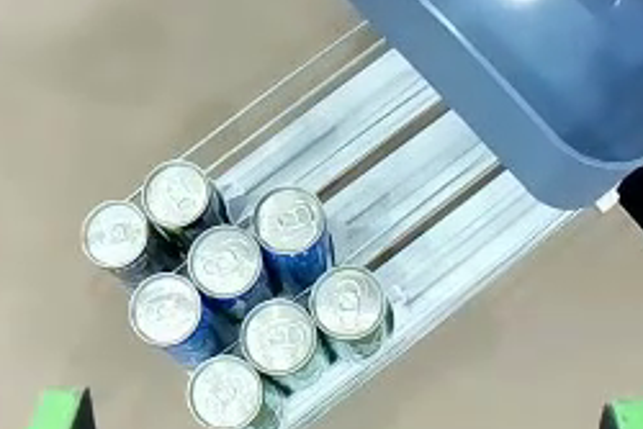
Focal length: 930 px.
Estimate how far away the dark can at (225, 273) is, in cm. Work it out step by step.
True size ≈ 5.2 cm
Edge pixels: (203, 294), (259, 244)
Apparent size = √((259 − 203)² + (294 − 244)²) = 75 px
Distance from the camera = focal length × true size / apparent size = 930 × 5.2 / 75 = 64.5 cm
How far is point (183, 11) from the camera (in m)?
0.87
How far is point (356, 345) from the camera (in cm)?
64.9
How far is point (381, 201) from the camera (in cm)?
78.5
